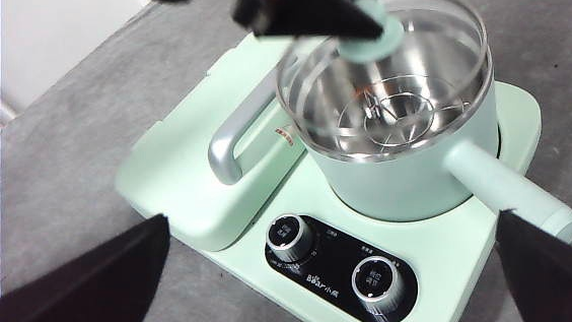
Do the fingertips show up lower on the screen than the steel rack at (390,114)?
yes

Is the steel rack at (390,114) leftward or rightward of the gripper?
right

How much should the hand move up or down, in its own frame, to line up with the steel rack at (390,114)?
down 0.053 metres

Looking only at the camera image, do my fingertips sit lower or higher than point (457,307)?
higher

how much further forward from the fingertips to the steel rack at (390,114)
0.224 metres

